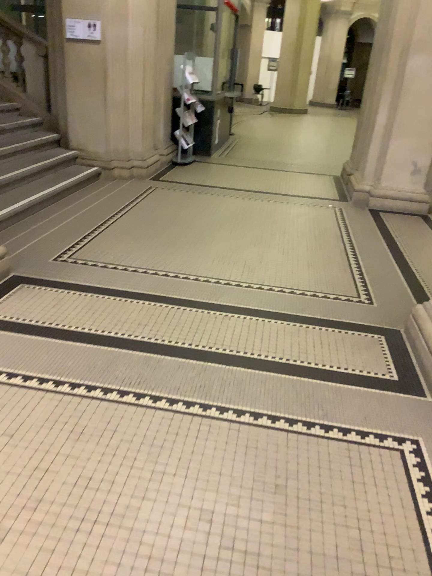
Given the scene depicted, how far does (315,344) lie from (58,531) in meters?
1.74

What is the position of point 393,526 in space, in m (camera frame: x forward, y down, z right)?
(1.72, 0.88, 0.65)

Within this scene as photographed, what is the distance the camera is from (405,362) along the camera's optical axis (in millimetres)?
2740

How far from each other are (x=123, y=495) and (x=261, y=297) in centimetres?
188

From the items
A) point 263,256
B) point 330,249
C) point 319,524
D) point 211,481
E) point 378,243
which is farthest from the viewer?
point 378,243

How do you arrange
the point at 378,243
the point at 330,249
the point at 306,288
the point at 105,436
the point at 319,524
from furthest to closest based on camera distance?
1. the point at 378,243
2. the point at 330,249
3. the point at 306,288
4. the point at 105,436
5. the point at 319,524

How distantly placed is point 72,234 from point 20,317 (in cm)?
150

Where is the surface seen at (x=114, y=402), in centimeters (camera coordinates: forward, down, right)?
(221, 56, -47)

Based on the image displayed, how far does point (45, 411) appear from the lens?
2.12 m

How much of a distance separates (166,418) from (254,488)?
515 mm

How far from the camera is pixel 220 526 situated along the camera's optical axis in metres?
1.66

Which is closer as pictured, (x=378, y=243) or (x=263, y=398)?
(x=263, y=398)

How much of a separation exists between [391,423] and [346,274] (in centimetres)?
184

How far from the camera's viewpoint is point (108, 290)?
10.7 feet

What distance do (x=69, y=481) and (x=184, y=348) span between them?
1.04 m

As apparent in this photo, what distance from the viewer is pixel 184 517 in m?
1.69

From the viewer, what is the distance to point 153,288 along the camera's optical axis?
336 centimetres

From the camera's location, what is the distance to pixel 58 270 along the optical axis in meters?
3.51

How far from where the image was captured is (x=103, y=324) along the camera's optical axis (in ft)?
9.35

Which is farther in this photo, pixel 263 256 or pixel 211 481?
pixel 263 256

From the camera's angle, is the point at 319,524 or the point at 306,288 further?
the point at 306,288

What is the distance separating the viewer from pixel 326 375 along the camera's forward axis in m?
2.55

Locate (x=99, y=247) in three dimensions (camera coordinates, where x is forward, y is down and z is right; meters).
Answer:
(3.98, -0.29, -0.97)
